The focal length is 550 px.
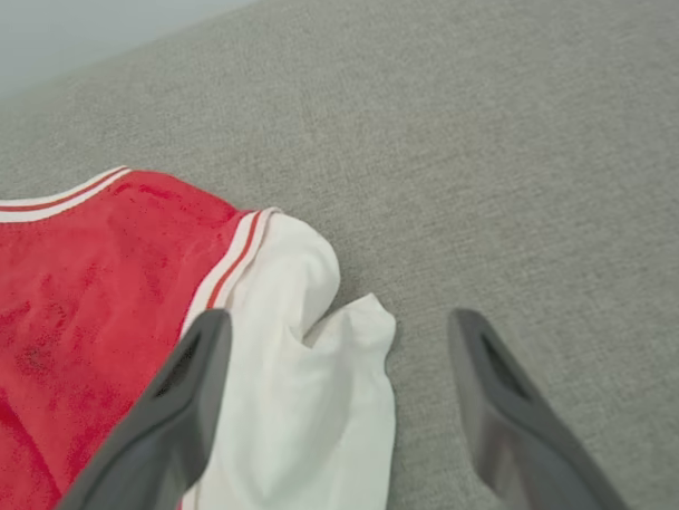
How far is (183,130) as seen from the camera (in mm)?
298

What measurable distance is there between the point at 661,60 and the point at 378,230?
0.155 metres

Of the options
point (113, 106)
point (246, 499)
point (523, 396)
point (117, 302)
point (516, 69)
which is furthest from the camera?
point (113, 106)

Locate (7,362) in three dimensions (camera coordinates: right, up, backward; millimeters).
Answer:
(-127, -41, -202)

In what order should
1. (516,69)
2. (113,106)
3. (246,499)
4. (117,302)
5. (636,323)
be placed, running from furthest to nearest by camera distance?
1. (113,106)
2. (516,69)
3. (117,302)
4. (636,323)
5. (246,499)

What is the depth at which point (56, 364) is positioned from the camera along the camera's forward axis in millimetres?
201

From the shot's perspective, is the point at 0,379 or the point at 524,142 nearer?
the point at 0,379

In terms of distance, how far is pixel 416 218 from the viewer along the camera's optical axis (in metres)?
0.223

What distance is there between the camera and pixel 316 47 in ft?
1.060

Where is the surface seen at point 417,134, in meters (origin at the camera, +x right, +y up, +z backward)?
(0.035, 0.055, -0.253)

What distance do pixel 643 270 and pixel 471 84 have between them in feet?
0.411

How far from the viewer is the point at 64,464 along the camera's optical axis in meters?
0.175

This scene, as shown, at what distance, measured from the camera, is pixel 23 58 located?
0.570m

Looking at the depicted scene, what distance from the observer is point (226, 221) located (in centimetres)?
22.8

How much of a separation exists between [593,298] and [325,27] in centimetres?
23.5

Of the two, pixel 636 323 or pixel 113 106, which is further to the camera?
pixel 113 106

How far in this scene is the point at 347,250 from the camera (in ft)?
0.722

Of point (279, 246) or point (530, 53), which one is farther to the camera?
point (530, 53)

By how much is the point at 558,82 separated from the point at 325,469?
8.01 inches

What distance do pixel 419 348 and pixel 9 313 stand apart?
16.6cm

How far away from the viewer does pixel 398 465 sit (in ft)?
0.550

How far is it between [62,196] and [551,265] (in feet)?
0.736

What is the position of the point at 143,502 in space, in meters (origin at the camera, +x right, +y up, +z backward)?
(-0.026, -0.032, -0.068)
